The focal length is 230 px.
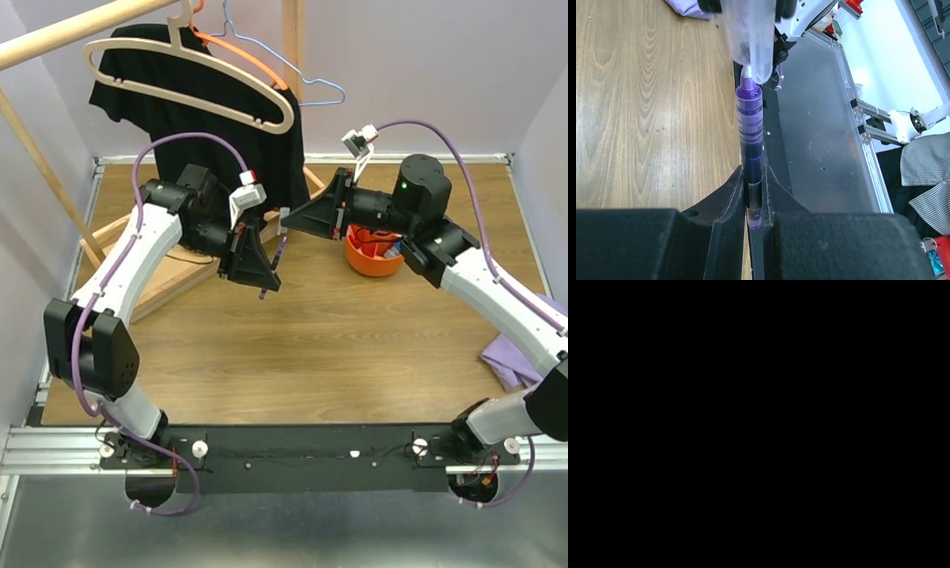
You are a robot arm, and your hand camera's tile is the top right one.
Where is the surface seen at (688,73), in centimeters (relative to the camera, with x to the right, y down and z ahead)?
(-15.8, -14.3, 47.2)

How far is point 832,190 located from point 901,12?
2432 millimetres

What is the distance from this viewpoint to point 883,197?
0.755 m

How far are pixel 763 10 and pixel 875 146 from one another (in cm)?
116.7

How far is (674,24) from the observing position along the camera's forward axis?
0.498 metres

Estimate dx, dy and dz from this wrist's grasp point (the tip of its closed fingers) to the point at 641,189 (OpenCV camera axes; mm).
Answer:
(-179, 51, 194)

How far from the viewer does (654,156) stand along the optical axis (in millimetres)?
370

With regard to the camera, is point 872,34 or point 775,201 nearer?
point 775,201

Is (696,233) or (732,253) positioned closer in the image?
(696,233)

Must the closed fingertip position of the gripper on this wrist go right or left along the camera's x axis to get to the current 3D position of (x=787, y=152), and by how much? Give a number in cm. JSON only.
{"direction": "right", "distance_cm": 6.4}

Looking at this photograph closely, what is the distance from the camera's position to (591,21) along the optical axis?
0.389 metres

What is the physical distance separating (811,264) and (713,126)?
450 millimetres

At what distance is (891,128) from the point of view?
1015mm

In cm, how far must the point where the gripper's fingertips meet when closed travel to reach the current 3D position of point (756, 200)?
2.8

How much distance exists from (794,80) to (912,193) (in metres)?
0.687

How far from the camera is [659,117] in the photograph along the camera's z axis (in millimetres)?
400

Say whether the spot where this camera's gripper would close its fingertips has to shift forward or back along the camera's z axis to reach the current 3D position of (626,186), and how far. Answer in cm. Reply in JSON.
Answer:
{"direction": "forward", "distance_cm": 18.3}

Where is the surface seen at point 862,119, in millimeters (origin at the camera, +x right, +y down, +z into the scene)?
(367, -87, 859)

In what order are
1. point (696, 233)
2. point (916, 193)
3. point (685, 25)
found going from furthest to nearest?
1. point (916, 193)
2. point (685, 25)
3. point (696, 233)

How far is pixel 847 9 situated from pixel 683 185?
4.497ft

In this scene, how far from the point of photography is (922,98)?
200.6 cm

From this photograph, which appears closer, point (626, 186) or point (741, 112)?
point (741, 112)

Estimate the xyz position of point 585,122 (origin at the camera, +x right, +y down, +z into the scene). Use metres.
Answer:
(-0.261, -0.029, 0.330)

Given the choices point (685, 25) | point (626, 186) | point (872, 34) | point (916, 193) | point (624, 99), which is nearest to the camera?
point (626, 186)

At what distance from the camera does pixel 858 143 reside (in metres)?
0.799

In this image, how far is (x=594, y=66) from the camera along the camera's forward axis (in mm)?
366

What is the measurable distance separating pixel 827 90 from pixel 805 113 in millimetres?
190
